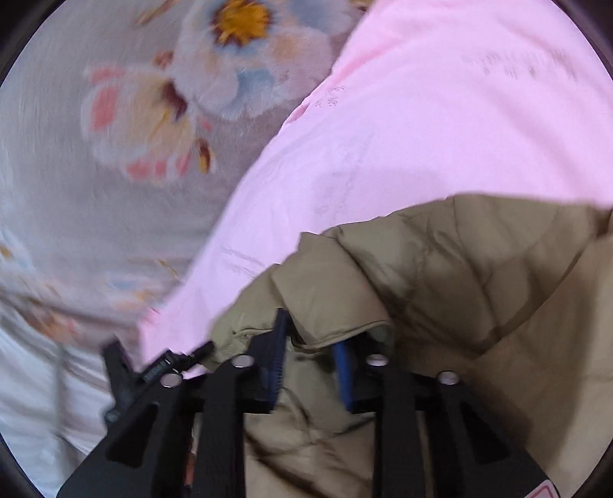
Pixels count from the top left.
[request] Work out how far the spot at [215, 156] is from the camera's viewpoint.
[reply] Approximately 28.8 cm.
[request] Along the viewing direction, how far away is the black clip at [153, 370]?
[reply] Approximately 17.5 cm.
[request] Estimate, in the real 3D scene, the distance from the pink sheet at [422, 134] to the spot at [220, 254].
[reply] Approximately 29.4 cm.
[request] What is the depth value of the spot at [316, 166]?
[reply] Approximately 21.2 cm.
